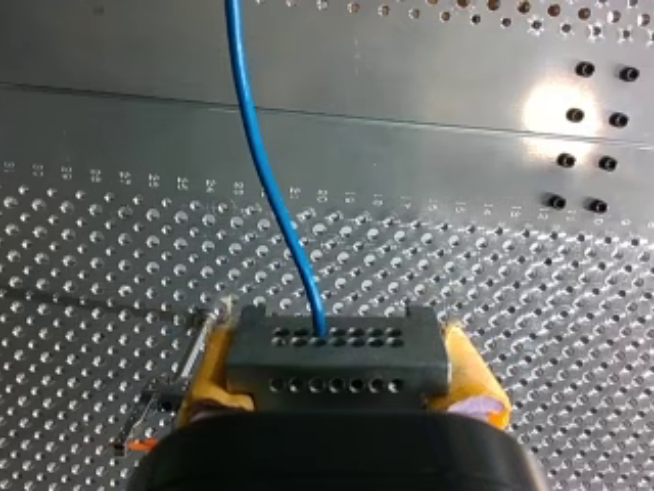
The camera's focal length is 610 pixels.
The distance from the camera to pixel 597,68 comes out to 417 mm.
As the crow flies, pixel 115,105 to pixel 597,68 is 325 mm.
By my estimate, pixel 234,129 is 427 mm from the camera.
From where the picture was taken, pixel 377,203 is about 442 mm away.
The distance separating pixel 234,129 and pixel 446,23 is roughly 158 mm.
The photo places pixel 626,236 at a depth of 450 mm.
